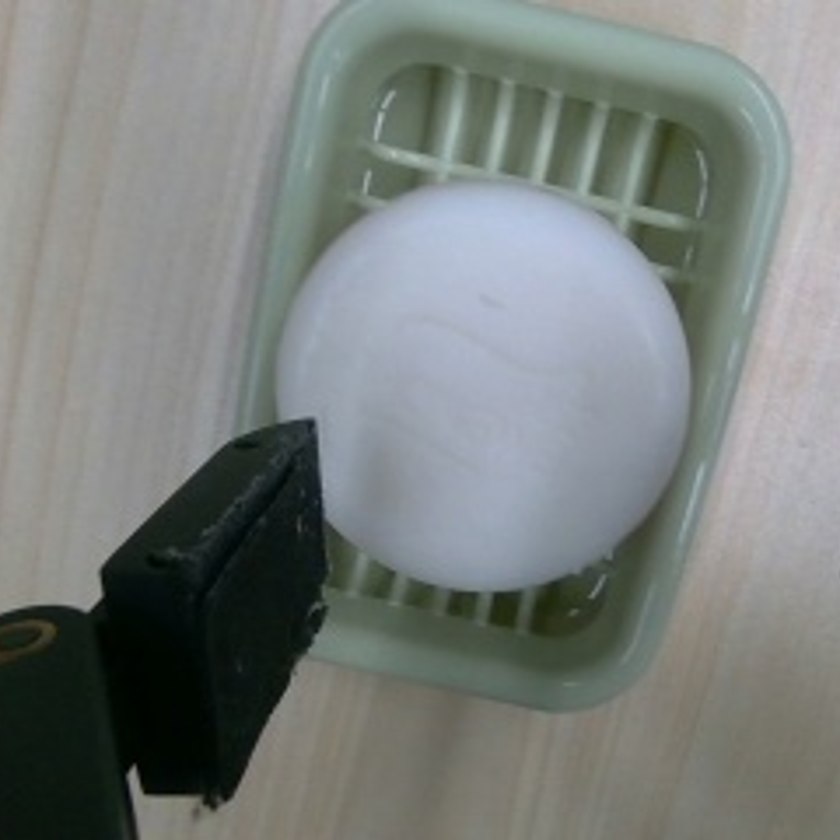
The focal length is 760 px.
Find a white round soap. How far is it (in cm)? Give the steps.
Position in the image: (481, 362)
Opposite edges: (400, 201), (576, 567)
Size in pixels = sqrt((576 - 400)^2 + (567 - 201)^2) = 406 px
Physical size ≈ 6.2 cm
Depth = focal length * physical size / size in pixels = 760 * 6.2 / 406 = 11.6 cm
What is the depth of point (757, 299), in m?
0.132
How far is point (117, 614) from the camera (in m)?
0.066
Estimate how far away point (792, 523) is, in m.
0.170
